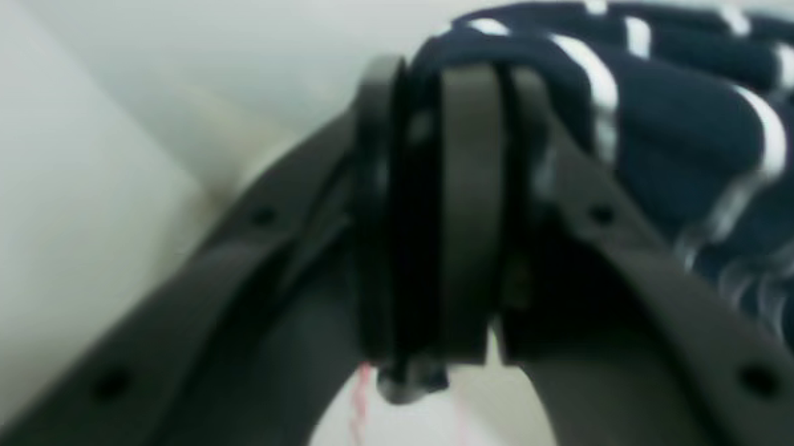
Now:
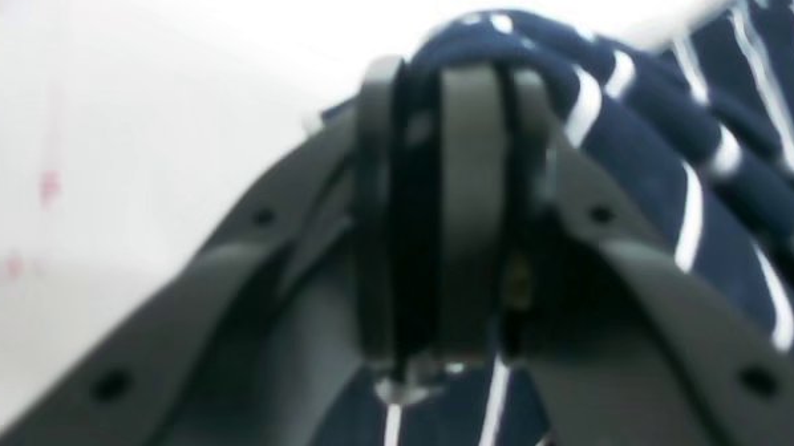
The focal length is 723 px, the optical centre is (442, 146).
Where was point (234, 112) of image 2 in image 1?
hidden
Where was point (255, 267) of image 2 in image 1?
on the gripper
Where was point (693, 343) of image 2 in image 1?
on the gripper
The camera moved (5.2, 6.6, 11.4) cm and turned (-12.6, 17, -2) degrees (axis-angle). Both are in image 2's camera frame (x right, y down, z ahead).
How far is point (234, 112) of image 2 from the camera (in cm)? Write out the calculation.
In image 1: hidden, so can't triangulate
Depth by eye ~ 37.3 cm
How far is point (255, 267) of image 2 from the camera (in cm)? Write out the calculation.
In image 1: it moves with the camera, so can't triangulate
Depth by eye ~ 7.6 cm
